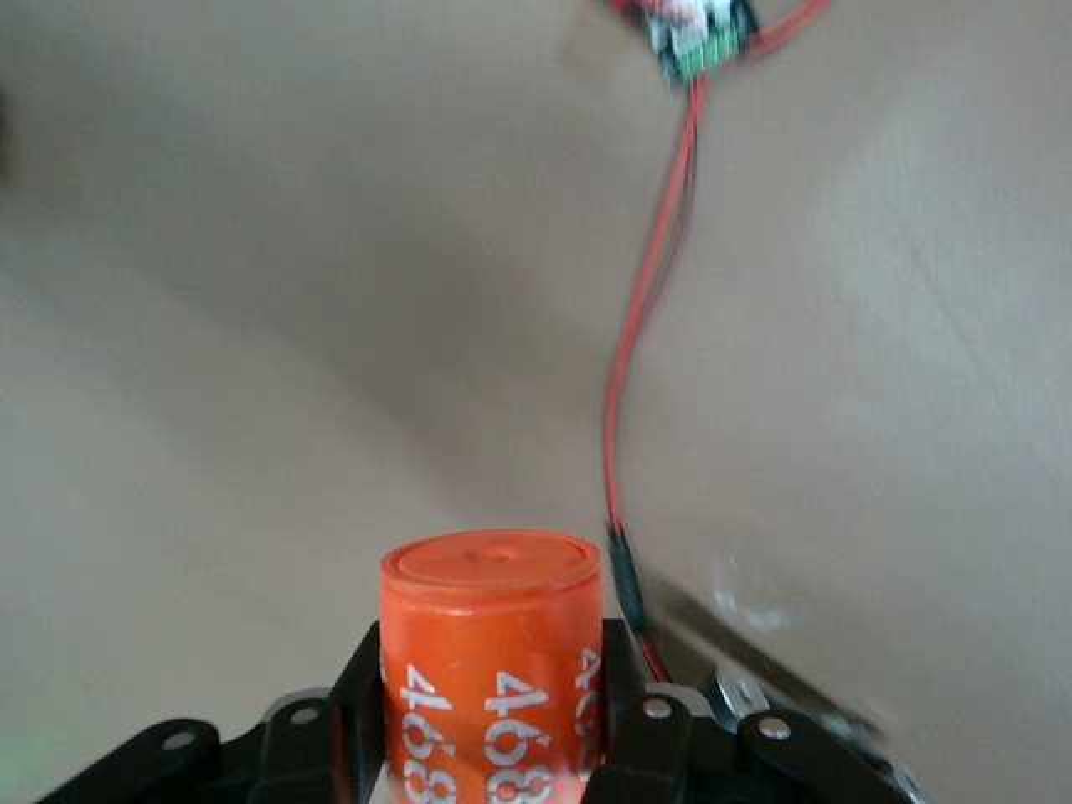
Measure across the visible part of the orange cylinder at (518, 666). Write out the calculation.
Actual size ≈ 4.2 cm
Opposite edges: (382, 666), (598, 666)
Apparent size = 598 − 382 = 216 px
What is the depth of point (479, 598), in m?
0.113
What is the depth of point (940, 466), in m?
0.269
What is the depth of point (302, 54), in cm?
26.0
